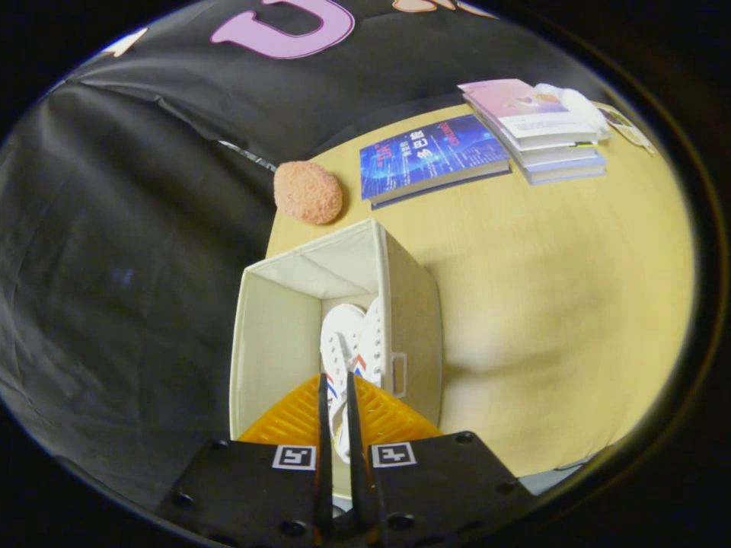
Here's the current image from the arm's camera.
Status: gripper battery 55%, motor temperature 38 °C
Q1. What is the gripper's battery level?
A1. The gripper's battery is at 55%.

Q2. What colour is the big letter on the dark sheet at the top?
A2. Light purple

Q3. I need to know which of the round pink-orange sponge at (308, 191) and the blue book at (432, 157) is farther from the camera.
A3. The round pink-orange sponge

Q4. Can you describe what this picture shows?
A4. A gripper with two jaws is over an open fabric box holding white shoes, on a wooden table with books and a fuzzy rounded object.

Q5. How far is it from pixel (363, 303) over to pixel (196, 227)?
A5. 19.6 inches

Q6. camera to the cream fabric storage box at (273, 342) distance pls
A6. 12.2 inches

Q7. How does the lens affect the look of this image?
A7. It's a wide, fisheye-like view with curved distortion and black around the edges.

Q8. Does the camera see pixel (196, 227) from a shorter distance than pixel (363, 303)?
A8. No

